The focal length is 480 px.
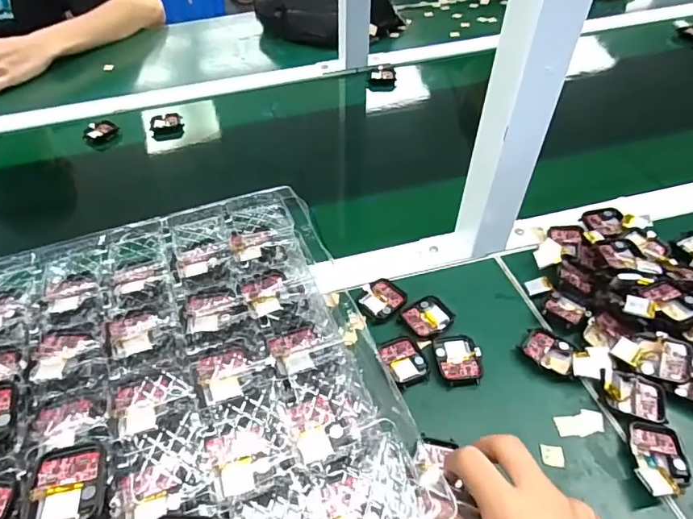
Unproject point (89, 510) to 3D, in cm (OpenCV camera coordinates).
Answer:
(-12.9, 12.6, 23.2)

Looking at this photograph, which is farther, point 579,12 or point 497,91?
point 497,91

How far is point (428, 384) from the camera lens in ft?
1.351

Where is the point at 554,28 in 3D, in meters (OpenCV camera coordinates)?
(0.143, -0.160, 0.345)

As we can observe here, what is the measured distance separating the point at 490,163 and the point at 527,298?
0.138 metres

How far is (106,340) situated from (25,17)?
0.966m

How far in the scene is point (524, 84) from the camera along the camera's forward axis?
0.370m

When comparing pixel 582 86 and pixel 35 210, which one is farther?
pixel 582 86

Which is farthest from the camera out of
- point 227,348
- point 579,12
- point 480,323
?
point 480,323

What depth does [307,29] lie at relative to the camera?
2.857 ft

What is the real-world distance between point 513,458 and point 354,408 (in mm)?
119

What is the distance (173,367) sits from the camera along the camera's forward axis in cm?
29.6

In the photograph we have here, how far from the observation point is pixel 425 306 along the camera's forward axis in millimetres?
459

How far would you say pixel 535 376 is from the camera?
0.421 m

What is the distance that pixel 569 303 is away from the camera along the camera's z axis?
18.40 inches

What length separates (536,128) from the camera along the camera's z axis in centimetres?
40.7

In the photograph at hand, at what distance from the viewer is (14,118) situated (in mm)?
720

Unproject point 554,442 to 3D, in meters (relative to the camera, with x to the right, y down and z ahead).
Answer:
(0.160, 0.142, 0.384)

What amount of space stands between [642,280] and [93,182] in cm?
113.9

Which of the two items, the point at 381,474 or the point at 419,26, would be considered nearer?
the point at 381,474

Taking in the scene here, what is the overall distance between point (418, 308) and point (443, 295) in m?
0.032

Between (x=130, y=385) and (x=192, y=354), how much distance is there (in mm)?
41

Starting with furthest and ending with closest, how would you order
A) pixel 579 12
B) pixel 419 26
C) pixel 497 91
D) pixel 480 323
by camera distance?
pixel 419 26 > pixel 480 323 > pixel 497 91 > pixel 579 12
